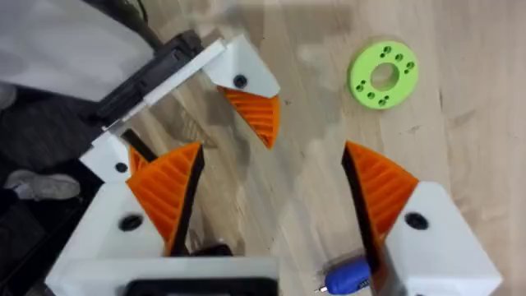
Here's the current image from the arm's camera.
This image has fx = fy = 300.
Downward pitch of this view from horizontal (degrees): 66
